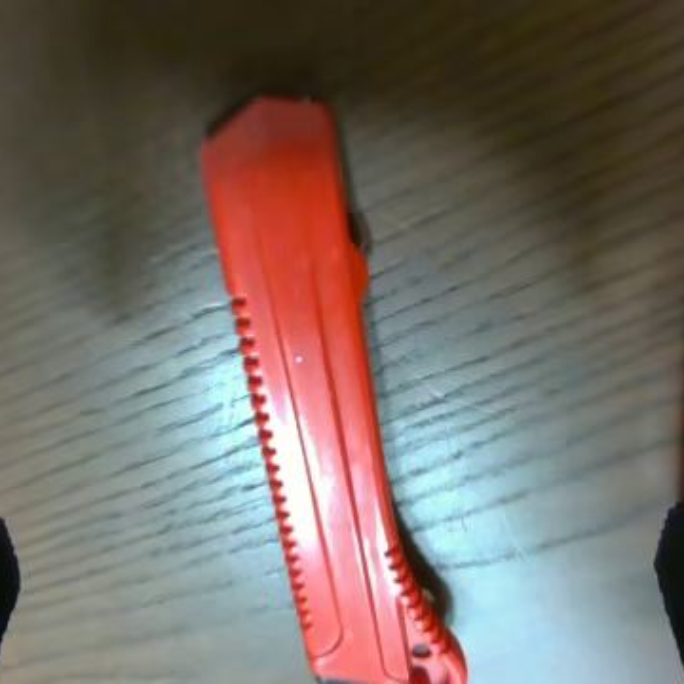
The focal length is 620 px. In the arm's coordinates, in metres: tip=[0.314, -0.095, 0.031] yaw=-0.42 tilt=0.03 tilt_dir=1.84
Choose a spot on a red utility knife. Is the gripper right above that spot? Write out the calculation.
Red utility knife: at (314, 398)
Where the gripper would land: (320, 456)
Offset right in the picture ~ -0.001 m
Offset up in the picture ~ 0.013 m
Picture right, in the arm's axes = (cos(yaw), sin(yaw)) = (cos(-0.42), sin(-0.42)) = (0.913, -0.408)
Picture up, in the arm's axes = (-sin(yaw), cos(yaw)) = (0.408, 0.913)
Move = offset right * picture right + offset up * picture up = -0.001 * (0.913, -0.408) + 0.013 * (0.408, 0.913) = (0.004, 0.012) m
Goal = tip + move = (0.314, -0.095) + (0.004, 0.012) = (0.318, -0.083) m
Length of the move = sqrt(0.004**2 + 0.012**2) = 0.013 m
Lined up (within 0.02 m)? 0.013 < 0.02, so yes
